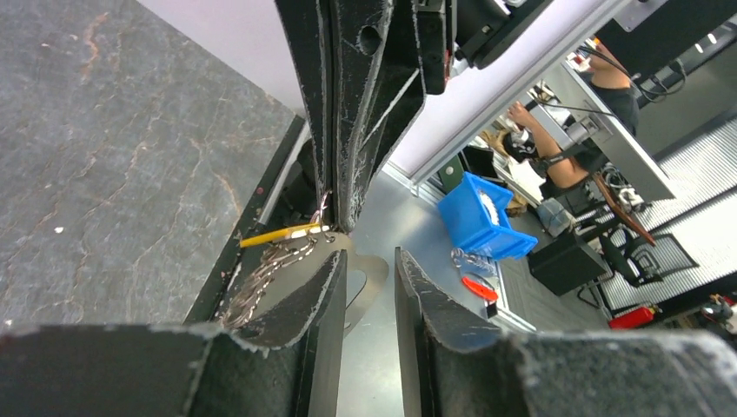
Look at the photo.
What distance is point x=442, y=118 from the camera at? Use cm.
81.9cm
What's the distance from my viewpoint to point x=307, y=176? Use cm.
56.2cm
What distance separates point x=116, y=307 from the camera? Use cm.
36.8cm
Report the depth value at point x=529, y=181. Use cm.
143.1cm
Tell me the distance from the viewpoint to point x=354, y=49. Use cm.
13.4cm
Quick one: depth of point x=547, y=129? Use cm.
87.8cm
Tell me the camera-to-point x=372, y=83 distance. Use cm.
14.0cm
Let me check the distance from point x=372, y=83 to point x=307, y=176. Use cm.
43.4cm
